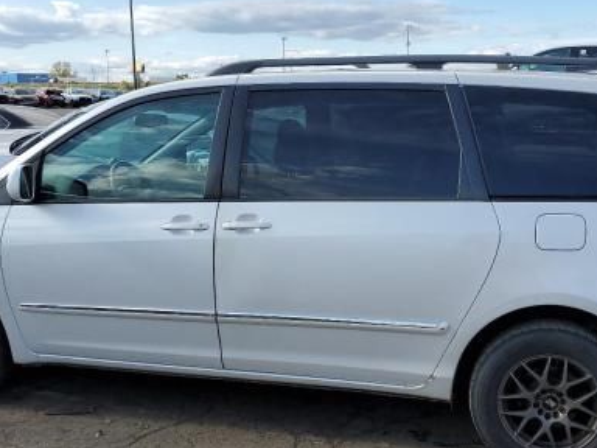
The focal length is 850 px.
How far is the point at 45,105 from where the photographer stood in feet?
184

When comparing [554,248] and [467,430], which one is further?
[467,430]

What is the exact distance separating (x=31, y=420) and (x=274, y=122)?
2.08 metres

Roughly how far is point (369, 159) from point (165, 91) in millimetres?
1144

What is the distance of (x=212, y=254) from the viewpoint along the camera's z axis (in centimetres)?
412

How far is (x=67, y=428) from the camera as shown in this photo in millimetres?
4470

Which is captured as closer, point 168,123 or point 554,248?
point 554,248

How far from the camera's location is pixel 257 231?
4.05 m

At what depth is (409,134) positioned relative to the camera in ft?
13.1

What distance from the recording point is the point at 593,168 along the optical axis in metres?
3.78

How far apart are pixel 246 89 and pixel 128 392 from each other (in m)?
1.95

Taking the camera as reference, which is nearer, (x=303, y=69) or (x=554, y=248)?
(x=554, y=248)

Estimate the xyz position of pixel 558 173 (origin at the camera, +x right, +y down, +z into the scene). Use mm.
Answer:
(1167, -226, 3801)

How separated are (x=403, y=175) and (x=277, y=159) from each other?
629 mm

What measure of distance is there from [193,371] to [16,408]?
1.15 m

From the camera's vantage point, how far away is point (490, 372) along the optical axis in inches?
150

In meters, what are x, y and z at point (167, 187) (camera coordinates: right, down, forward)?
(-0.66, -0.18, 4.31)

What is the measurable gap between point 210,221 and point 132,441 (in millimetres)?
1203

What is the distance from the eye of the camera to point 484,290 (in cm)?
376

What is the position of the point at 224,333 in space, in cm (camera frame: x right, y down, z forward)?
(-37, 54, 420)

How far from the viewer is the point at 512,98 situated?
394cm
